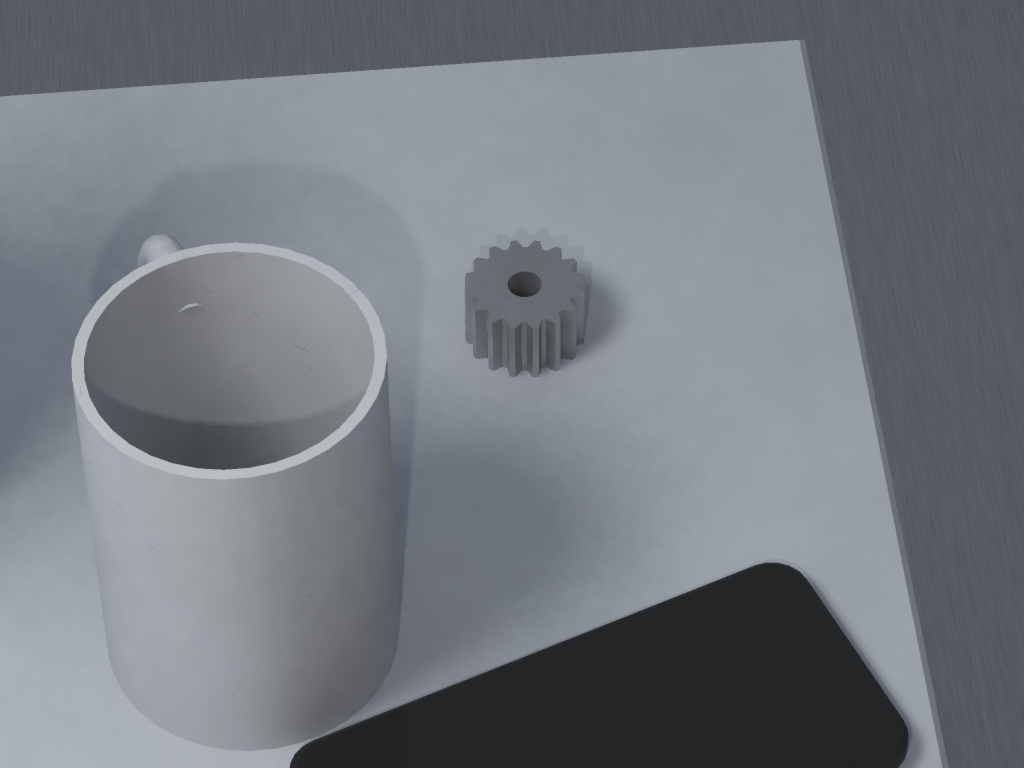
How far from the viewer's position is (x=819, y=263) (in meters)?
1.195

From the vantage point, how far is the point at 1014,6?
2295 millimetres

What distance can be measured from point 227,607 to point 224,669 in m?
0.026

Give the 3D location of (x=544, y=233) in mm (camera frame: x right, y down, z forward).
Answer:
(9, -43, 1203)

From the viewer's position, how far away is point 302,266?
3.439 feet

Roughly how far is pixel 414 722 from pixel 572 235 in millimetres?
184

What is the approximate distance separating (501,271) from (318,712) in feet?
0.498

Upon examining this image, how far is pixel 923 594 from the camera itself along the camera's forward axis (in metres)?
2.028

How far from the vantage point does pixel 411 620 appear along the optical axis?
1.112 meters

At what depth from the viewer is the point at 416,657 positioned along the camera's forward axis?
3.621 ft

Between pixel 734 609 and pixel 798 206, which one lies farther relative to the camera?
pixel 798 206

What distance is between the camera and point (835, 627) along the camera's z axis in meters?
1.099

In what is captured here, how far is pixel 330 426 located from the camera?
1090 millimetres

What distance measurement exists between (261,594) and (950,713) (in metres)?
0.988

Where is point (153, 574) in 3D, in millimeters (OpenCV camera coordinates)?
(-88, 47, 1038)

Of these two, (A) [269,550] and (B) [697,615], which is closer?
(A) [269,550]

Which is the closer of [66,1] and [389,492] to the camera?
[389,492]
